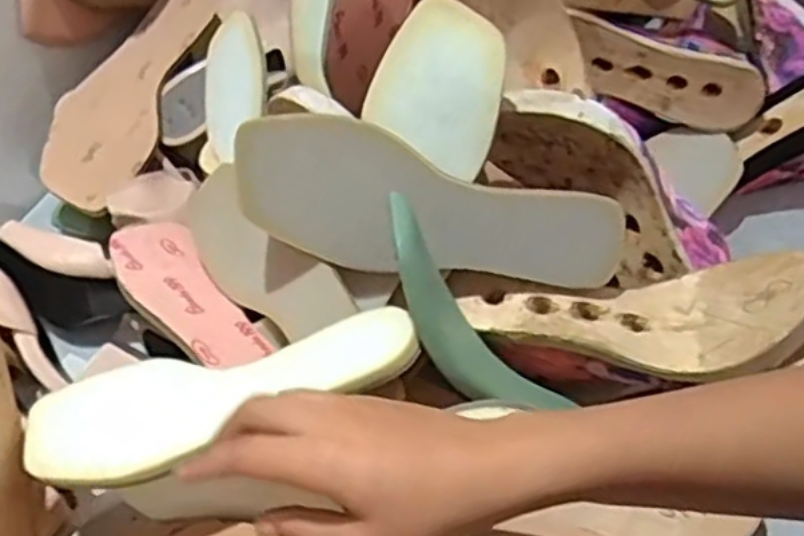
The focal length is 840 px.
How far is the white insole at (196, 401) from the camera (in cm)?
48.1
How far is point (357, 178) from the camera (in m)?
0.512
